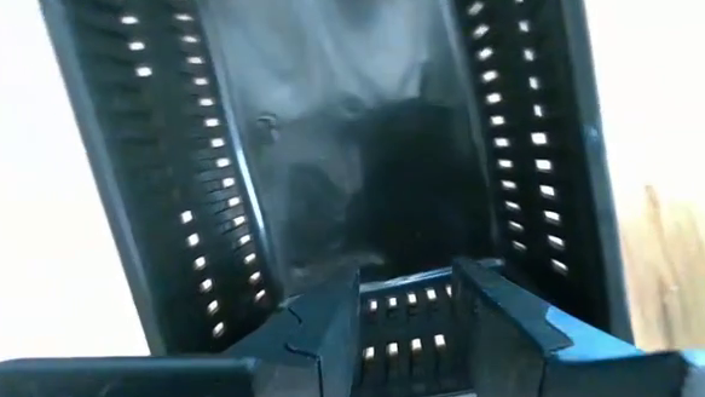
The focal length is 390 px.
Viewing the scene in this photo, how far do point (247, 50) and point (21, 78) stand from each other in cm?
11.5

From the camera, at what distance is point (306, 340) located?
0.062 meters

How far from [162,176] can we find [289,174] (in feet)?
0.166

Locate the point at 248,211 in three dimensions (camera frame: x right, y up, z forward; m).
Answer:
(-0.043, -0.005, 0.165)

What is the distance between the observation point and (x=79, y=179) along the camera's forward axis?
0.183 m

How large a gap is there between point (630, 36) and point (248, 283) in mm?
175

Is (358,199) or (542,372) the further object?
(358,199)

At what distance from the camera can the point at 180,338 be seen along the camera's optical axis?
118 mm

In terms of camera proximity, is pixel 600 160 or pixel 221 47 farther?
pixel 221 47

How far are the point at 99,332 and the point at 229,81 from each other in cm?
12.3

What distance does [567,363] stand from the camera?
0.054 meters

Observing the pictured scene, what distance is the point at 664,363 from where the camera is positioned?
0.122ft

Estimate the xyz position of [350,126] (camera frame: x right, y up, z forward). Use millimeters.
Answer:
(-1, 29, 161)

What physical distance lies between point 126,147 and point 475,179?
12.0cm

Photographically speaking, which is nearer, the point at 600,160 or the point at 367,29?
the point at 600,160

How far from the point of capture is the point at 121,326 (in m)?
0.174

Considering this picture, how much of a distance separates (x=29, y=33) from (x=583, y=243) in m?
0.250

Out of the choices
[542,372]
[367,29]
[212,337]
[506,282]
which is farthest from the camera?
[367,29]

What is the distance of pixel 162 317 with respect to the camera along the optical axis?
115mm

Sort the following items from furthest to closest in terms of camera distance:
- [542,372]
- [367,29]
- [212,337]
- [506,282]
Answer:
[367,29] > [212,337] > [506,282] > [542,372]

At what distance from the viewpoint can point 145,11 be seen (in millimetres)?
138

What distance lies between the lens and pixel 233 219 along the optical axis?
157 mm

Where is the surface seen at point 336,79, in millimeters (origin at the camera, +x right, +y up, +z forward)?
(-6, 48, 162)
